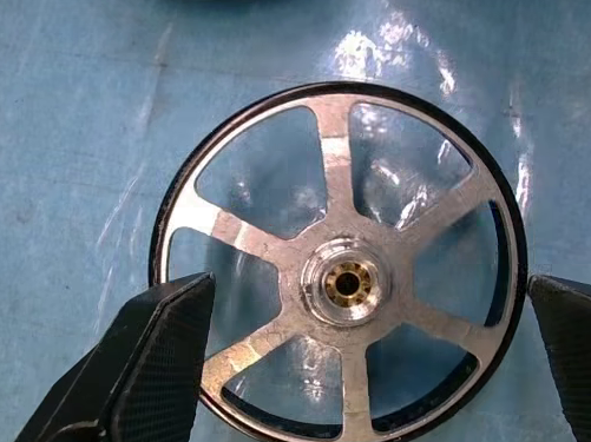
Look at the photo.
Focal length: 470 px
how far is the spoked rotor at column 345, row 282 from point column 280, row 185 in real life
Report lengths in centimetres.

4.1 cm

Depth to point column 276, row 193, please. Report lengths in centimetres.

13.1 cm

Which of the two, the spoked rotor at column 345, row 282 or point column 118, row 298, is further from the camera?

point column 118, row 298

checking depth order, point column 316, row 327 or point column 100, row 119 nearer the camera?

point column 316, row 327

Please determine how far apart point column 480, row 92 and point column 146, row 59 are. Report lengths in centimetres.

9.8 cm

